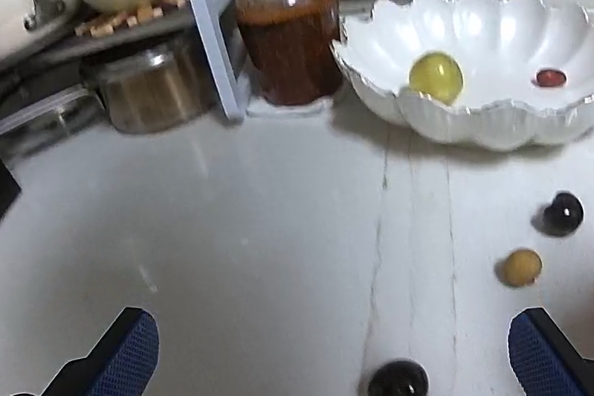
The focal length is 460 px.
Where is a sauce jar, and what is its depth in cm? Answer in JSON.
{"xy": [286, 6], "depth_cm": 39.1}
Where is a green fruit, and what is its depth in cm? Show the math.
Pixel: (435, 76)
Edges: (413, 64), (463, 86)
Size in the image = sqrt((463 - 413)^2 + (86 - 64)^2) = 55 px
Physical size ≈ 4.8 cm
Distance from the camera = focal length * physical size / size in the image = 460 * 4.8 / 55 = 40.1 cm
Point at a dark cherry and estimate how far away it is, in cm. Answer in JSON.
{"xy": [563, 214], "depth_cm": 26.6}
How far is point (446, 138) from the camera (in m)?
0.330
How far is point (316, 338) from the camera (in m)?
0.250
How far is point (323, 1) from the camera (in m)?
0.403
